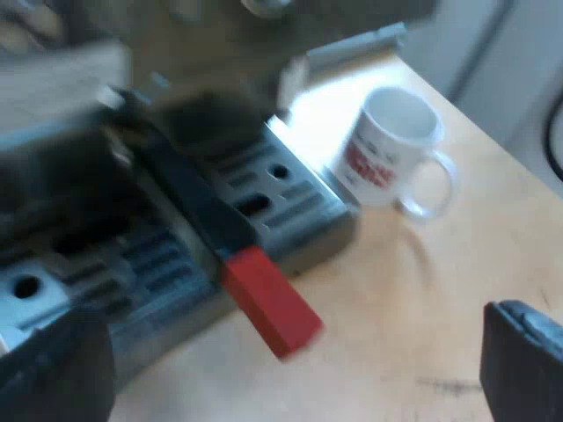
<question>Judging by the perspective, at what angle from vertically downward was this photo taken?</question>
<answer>41°</answer>
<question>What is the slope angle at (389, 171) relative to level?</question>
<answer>78°</answer>
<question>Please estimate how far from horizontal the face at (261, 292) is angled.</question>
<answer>3°</answer>
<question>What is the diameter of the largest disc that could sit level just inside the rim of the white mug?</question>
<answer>69 mm</answer>
